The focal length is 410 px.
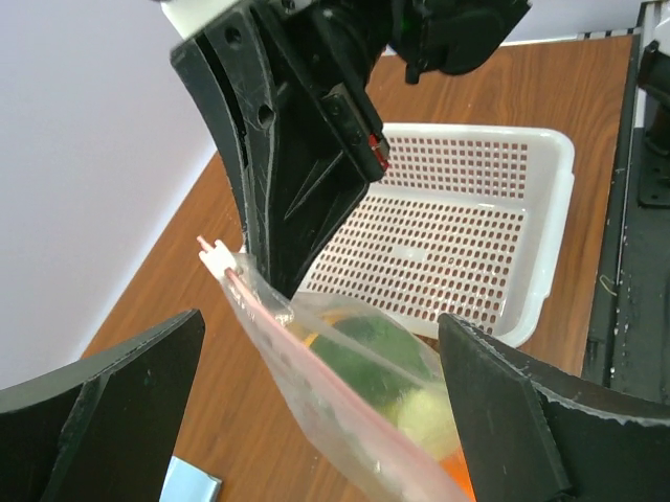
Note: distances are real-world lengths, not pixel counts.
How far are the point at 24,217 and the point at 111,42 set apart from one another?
0.31 meters

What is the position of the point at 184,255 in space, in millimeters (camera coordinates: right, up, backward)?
(-274, -2, -710)

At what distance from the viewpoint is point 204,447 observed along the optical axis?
50.8 centimetres

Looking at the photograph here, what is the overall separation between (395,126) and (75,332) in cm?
61.0

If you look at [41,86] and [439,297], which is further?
[41,86]

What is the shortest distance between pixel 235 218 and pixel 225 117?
548mm

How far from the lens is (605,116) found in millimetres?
563

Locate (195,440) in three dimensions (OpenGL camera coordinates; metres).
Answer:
(-0.187, -0.238, -0.516)

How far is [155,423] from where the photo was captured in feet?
0.36

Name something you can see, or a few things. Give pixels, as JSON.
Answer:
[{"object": "zip strip", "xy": [322, 369]}]

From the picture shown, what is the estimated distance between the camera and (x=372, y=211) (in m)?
0.61

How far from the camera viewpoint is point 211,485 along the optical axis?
1.529 ft

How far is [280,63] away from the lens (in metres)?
0.17

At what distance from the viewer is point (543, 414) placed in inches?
2.93

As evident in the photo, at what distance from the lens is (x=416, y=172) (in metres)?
0.57

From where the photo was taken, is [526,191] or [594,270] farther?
[526,191]

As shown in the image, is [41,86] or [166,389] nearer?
[166,389]

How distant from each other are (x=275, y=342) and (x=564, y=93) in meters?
0.65
